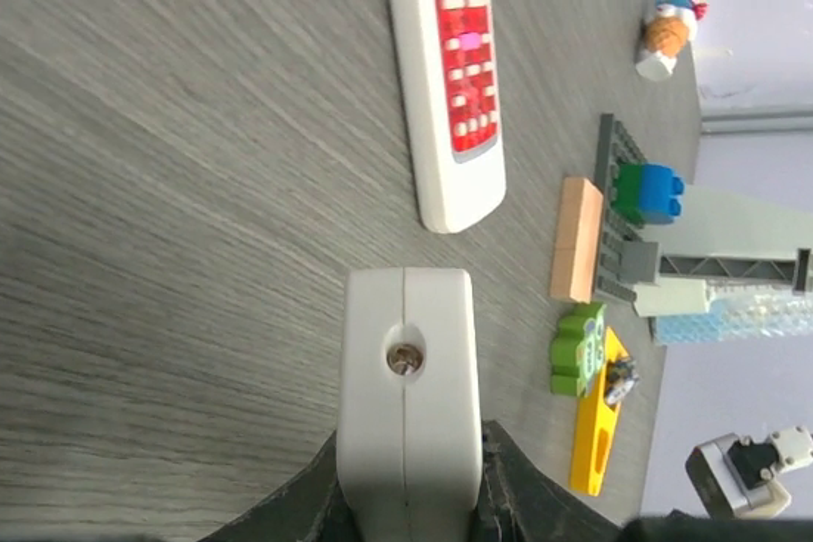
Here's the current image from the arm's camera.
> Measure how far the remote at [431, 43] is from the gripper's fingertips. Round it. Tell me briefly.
roughly 14 centimetres
